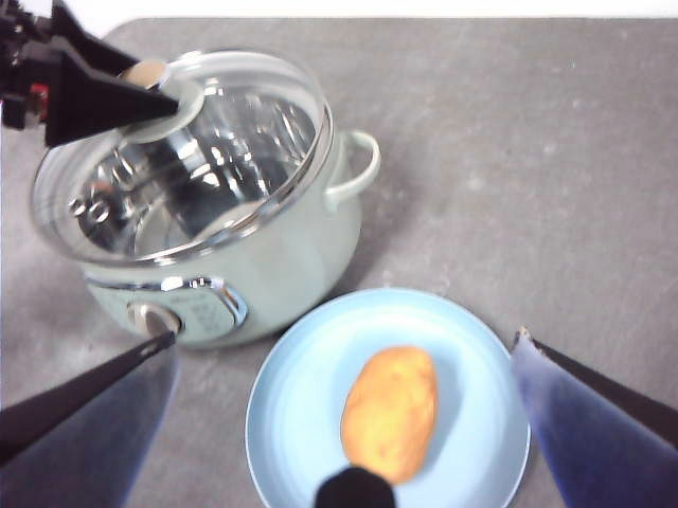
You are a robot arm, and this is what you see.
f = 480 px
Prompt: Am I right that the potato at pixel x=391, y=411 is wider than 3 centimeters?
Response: yep

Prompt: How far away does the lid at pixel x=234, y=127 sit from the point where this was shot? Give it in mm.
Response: Looks like 474 millimeters.

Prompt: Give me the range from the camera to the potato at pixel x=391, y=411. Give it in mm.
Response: Its depth is about 304 millimeters.

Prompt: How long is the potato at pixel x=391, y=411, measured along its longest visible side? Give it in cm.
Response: I'd guess 8.4 centimeters.

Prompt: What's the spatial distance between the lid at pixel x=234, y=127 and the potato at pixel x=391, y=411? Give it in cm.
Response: About 31.4 centimeters apart.

